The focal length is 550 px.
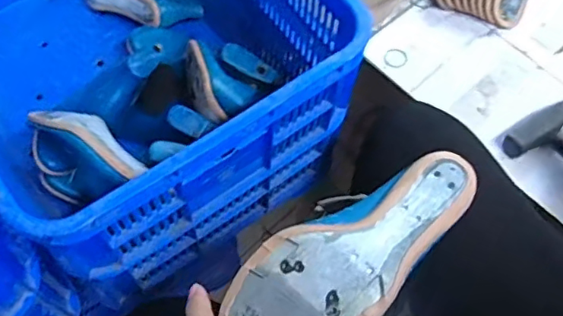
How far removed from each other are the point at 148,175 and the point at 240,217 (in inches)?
11.08

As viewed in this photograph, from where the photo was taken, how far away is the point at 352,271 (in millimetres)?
356

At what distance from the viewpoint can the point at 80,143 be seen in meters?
0.68

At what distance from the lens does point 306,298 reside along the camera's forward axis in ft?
1.16

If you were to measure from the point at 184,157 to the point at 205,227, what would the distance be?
0.21 metres

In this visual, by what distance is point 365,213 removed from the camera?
15.86 inches

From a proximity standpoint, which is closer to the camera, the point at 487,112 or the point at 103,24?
the point at 487,112

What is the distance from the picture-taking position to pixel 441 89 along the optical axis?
0.74 metres

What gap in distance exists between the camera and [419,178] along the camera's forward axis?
43.1cm

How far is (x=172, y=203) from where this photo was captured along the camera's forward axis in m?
0.59

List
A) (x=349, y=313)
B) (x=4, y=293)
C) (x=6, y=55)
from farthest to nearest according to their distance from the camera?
(x=6, y=55) > (x=4, y=293) > (x=349, y=313)

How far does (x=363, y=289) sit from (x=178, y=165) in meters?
0.24

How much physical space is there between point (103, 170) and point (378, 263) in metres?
0.44

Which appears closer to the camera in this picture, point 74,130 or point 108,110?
point 74,130

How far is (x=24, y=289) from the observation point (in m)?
0.58

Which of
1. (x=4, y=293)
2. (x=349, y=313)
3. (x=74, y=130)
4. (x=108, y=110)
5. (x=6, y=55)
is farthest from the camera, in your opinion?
(x=6, y=55)

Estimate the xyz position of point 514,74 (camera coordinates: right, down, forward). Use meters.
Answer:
(0.307, -0.109, 0.746)

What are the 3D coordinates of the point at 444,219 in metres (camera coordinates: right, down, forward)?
(0.121, 0.047, 0.412)

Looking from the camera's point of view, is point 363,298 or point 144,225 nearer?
point 363,298

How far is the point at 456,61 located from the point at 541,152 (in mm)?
167

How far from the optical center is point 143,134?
0.84m

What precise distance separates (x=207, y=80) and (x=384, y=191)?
1.363 ft

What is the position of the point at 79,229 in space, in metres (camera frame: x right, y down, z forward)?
(-0.182, 0.064, 0.484)
